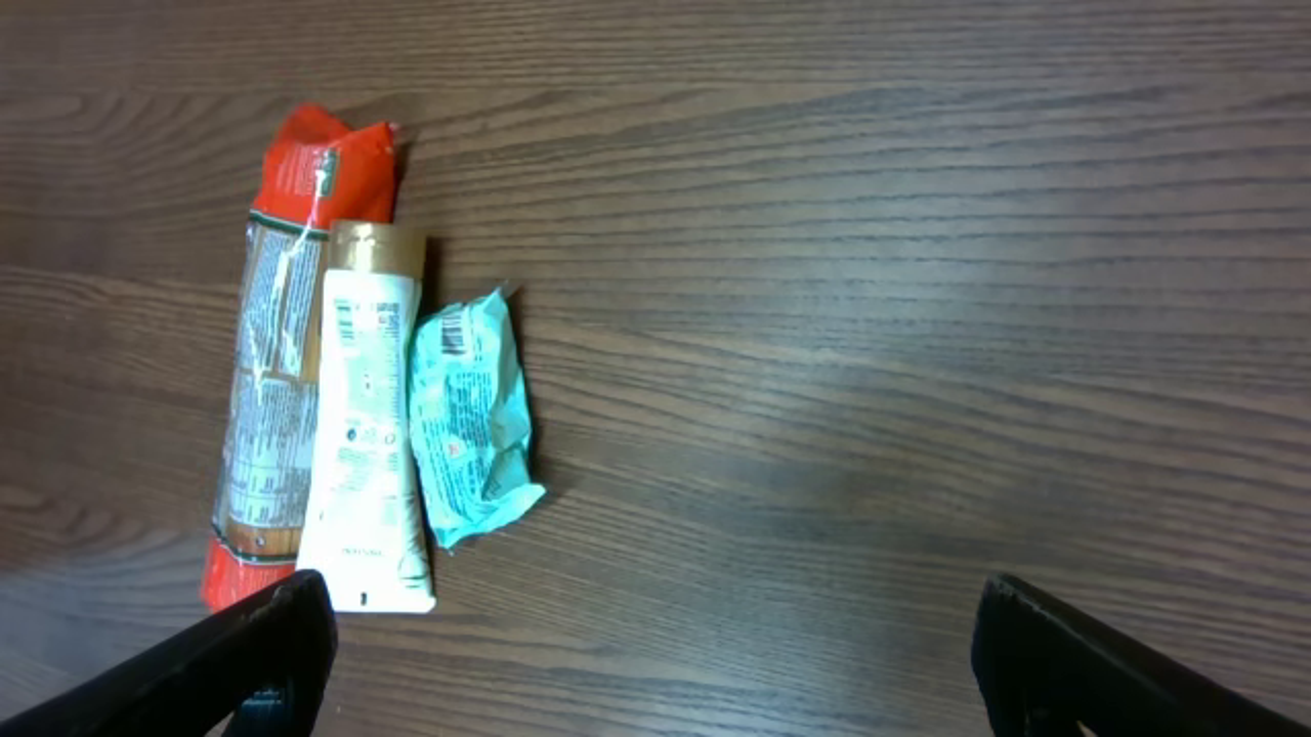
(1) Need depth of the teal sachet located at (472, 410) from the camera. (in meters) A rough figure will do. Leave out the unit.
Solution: 0.33
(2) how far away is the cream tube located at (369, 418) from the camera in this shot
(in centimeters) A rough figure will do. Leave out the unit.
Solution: 34
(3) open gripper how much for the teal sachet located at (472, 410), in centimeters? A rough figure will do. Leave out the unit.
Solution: 6
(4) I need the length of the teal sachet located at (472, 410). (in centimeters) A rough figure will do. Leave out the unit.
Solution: 12
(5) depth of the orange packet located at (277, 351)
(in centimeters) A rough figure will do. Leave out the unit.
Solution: 35
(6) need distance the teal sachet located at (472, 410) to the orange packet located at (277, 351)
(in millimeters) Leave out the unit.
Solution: 117
